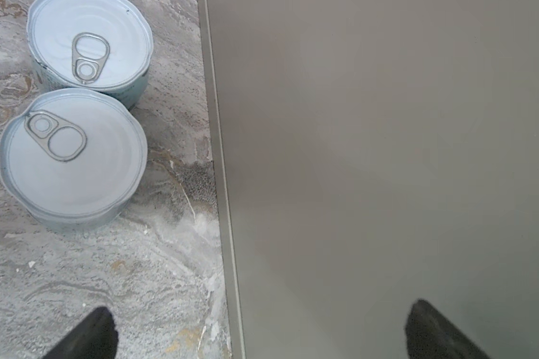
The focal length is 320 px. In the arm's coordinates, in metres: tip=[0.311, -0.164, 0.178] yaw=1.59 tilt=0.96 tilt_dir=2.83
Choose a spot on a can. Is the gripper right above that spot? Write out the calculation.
Can: pixel (89, 32)
Where the gripper would land: (156, 307)
Offset right in the image ≈ -0.073 m
Offset up in the image ≈ 0.155 m
Image right, in the arm's axes = (cos(yaw), sin(yaw)) = (cos(1.59), sin(1.59)) = (-0.019, 1.000)
Image up, in the arm's axes = (-sin(yaw), cos(yaw)) = (-1.000, -0.019)
Move = offset right * image right + offset up * image up = -0.073 * (-0.019, 1.000) + 0.155 * (-1.000, -0.019) = (-0.154, -0.076) m
New position = tip + move = (0.311, -0.164) + (-0.154, -0.076) = (0.157, -0.240) m
Distance to move = sqrt((-0.154)^2 + (-0.076)^2) = 0.172 m
Lined up (within 0.02 m)? 0.172 >= 0.02, so no
